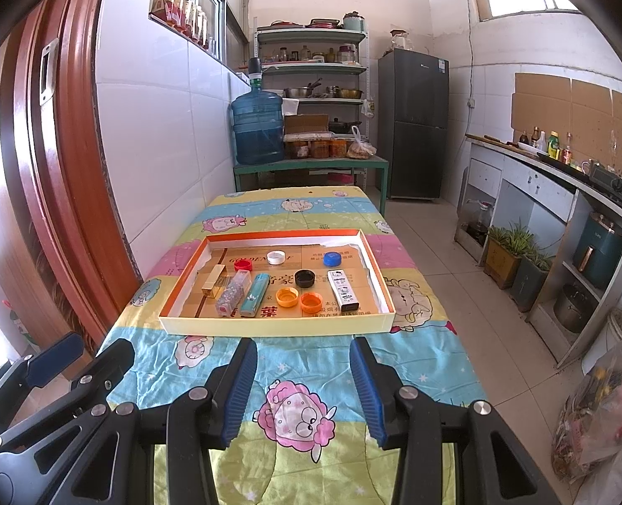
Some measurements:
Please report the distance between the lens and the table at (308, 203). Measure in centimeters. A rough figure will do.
about 72 centimeters

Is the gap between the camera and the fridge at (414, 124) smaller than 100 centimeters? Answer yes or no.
no

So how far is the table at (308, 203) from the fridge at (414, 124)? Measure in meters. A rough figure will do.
about 1.88 meters

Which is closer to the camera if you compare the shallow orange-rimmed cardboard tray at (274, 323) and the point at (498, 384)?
the shallow orange-rimmed cardboard tray at (274, 323)

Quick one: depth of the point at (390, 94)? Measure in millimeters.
about 1900 millimeters

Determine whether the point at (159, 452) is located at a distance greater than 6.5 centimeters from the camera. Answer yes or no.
yes

